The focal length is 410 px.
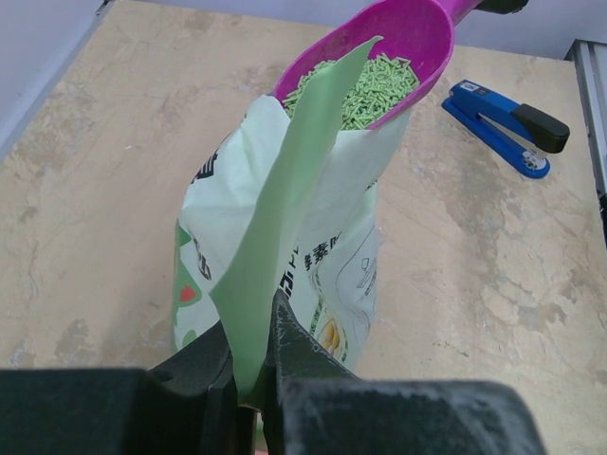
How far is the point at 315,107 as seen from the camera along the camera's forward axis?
0.123 m

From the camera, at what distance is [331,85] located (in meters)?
0.128

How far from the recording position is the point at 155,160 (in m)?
0.486

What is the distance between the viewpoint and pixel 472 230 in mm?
454

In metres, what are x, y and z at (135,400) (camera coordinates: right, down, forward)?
(-0.014, 0.014, 0.033)

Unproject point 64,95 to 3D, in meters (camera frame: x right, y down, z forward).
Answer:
(-0.325, -0.179, 0.536)

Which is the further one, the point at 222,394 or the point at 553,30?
the point at 553,30

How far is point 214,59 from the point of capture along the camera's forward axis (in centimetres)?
57.9

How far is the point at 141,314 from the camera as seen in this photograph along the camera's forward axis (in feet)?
1.287

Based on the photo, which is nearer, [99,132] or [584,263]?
[584,263]

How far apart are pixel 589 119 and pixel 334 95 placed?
0.563 metres

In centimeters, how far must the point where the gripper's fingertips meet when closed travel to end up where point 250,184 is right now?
5.0

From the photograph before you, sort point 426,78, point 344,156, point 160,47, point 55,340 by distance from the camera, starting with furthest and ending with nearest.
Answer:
1. point 160,47
2. point 55,340
3. point 426,78
4. point 344,156

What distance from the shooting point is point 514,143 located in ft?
1.627

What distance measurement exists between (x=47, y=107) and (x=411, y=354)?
1.767ft

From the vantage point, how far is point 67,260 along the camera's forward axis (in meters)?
0.417

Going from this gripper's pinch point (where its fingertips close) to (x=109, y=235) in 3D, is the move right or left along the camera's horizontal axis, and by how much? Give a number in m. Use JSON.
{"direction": "left", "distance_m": 0.197}

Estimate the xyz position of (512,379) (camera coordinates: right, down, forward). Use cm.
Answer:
(19.1, 14.0, 37.8)

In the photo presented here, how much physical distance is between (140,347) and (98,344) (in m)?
0.041

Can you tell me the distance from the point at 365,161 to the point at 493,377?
28.0 centimetres

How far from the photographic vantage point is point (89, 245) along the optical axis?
427 mm

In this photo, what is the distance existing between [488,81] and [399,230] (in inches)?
11.21

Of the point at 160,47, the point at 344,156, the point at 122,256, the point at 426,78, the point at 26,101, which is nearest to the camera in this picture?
the point at 344,156

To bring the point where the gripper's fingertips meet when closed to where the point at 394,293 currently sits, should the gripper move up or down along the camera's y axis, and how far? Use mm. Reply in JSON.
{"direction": "down", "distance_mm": 40}

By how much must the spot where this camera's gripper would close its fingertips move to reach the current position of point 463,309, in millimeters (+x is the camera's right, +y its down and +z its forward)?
(172, 55, 261)

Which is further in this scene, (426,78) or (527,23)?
(527,23)

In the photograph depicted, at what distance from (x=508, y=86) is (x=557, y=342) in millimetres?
352
